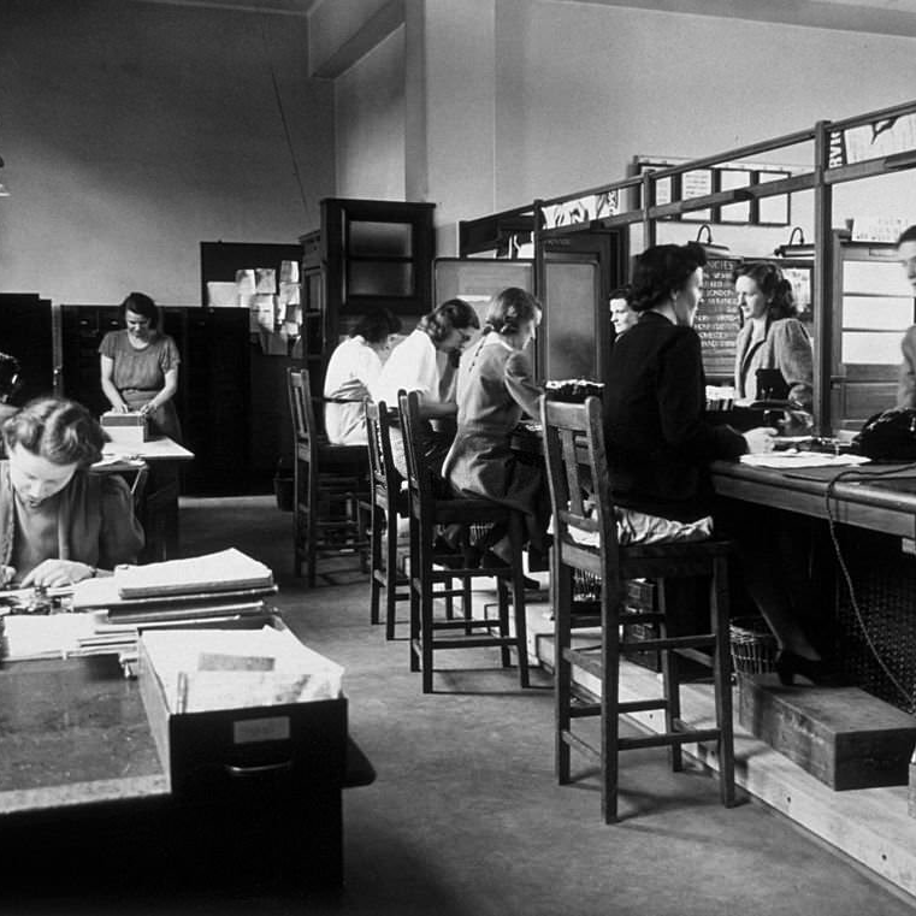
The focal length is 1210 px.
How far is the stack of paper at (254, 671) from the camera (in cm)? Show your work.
Endpoints: (139, 677), (342, 667)
True size ≈ 26.9 cm
Size in pixels = √((342 - 139)² + (677 - 667)²) = 203 px
Depth = focal length · true size / size in pixels = 1210 · 26.9 / 203 = 160.3 cm
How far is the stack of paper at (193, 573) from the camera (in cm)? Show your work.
Endpoints: (113, 583), (268, 567)
True size ≈ 29.6 cm
Size in pixels = √((268 - 113)² + (583 - 567)²) = 156 px
Depth = focal length · true size / size in pixels = 1210 · 29.6 / 156 = 229.6 cm
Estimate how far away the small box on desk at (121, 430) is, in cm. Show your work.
Endpoints: (100, 427), (147, 429)
True size ≈ 24.5 cm
Size in pixels = √((147 - 100)² + (429 - 427)²) = 47 px
Depth = focal length · true size / size in pixels = 1210 · 24.5 / 47 = 630.7 cm
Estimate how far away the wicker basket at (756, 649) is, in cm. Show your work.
Endpoints: (754, 616), (754, 675)
True size ≈ 18.9 cm
Size in pixels = 675 - 616 = 59 px
Depth = focal length · true size / size in pixels = 1210 · 18.9 / 59 = 387.6 cm
